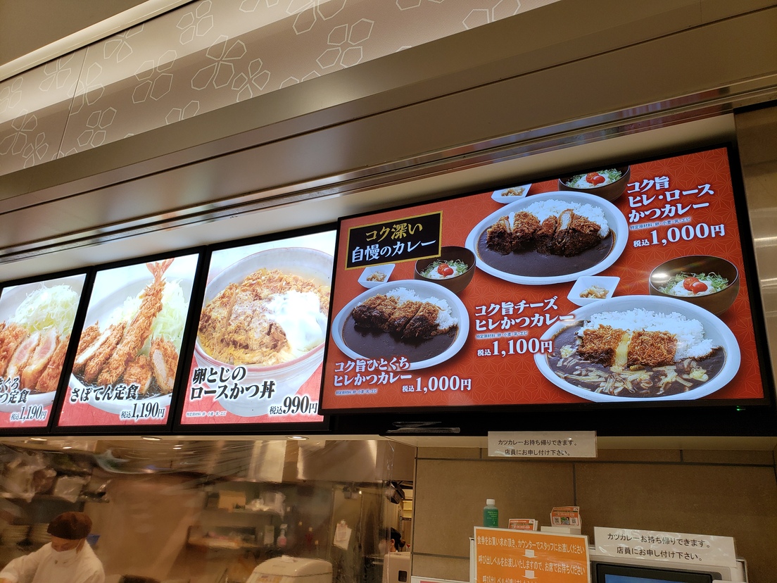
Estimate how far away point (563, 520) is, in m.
1.60
